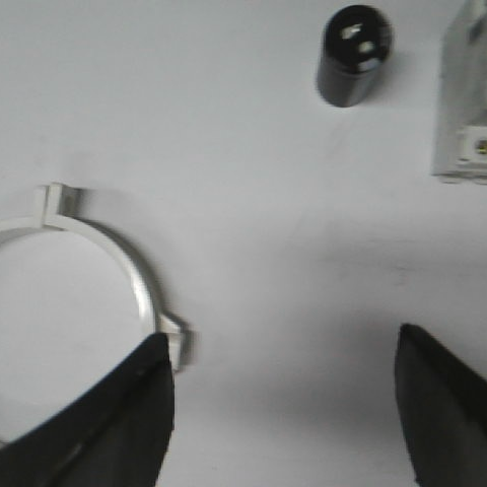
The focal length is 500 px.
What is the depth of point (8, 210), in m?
0.251
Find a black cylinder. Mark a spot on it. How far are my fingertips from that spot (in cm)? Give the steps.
Where the fingertips would meet: at (294, 368), depth: about 11.7 cm
Black cylinder: at (358, 38), depth: about 21.0 cm
Forward = object depth - fingertip depth = 21.0 - 11.7 = 9.3 cm
Right of the fingertips: about 2.9 cm
Down from the fingertips: about -11.3 cm
Total distance = sqrt(forward^2 + right^2 + down^2) = sqrt(9.3^2 + 2.9^2 + (-11.3)^2) = 14.9 cm
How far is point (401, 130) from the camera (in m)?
0.256
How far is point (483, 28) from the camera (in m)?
0.201
